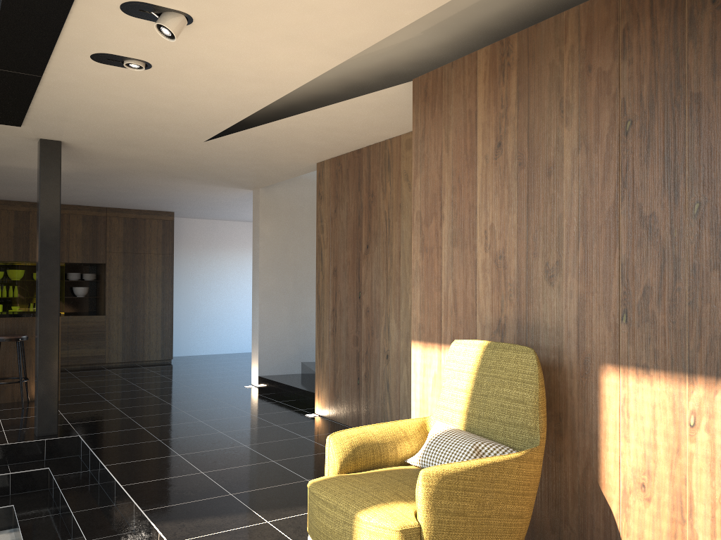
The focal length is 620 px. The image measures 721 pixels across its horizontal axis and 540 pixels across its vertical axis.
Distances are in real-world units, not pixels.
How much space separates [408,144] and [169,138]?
2150mm

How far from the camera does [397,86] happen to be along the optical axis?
4138 mm

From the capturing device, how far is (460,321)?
358 centimetres

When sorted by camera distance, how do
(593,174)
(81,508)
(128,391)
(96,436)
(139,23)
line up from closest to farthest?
1. (593,174)
2. (139,23)
3. (81,508)
4. (96,436)
5. (128,391)

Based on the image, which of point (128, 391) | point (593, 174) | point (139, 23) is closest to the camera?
point (593, 174)

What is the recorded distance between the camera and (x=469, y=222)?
3.53 m

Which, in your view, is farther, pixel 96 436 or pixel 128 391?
pixel 128 391

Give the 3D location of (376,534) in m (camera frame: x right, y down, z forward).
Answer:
(0.06, 0.96, 2.35)

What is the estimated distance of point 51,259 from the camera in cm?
568

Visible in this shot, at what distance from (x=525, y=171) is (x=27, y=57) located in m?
2.89

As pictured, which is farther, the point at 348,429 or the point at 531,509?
the point at 348,429

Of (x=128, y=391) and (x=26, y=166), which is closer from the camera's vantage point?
(x=26, y=166)

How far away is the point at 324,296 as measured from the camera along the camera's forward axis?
652 cm

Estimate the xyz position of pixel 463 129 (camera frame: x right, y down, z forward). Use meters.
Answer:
(0.59, -0.86, 3.58)

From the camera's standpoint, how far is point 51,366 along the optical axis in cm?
568

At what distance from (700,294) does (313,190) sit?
674 cm

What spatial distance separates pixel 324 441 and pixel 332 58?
3290 millimetres

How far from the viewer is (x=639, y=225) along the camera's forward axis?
2.65 metres

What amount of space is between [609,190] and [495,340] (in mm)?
1002

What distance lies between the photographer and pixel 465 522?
2.42 m

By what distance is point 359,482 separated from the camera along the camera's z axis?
2.69m

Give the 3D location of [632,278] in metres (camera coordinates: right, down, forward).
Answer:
(1.17, 0.00, 2.67)

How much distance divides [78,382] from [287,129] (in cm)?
554
